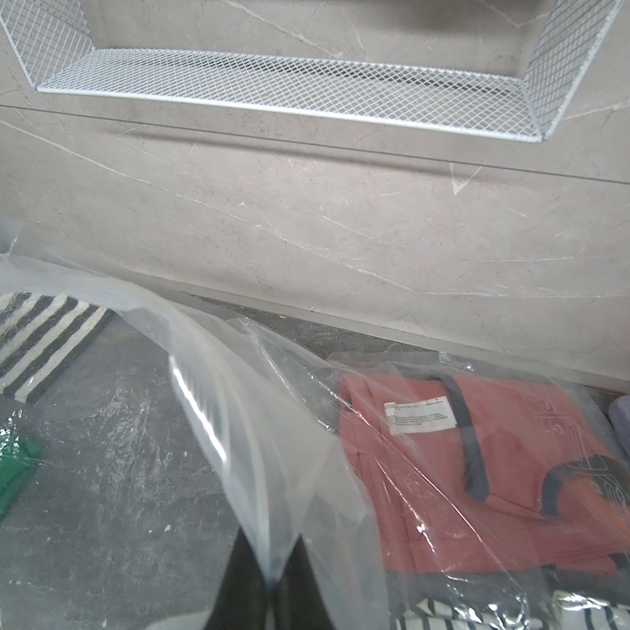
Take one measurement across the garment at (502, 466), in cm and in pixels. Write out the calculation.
Real size ≈ 19.7 cm
Edge pixels: (501, 570), (503, 380)
Apparent size = √((503 − 501)² + (570 − 380)²) = 190 px
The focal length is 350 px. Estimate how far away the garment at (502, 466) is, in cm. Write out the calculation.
Depth = focal length × real size ÷ apparent size = 350 × 19.7 ÷ 190 = 36.3 cm
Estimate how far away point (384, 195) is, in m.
0.405
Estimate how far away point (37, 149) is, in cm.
51.0
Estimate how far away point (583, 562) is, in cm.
31.6
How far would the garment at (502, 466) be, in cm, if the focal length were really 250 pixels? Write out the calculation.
Depth = focal length × real size ÷ apparent size = 250 × 19.7 ÷ 190 = 25.9 cm
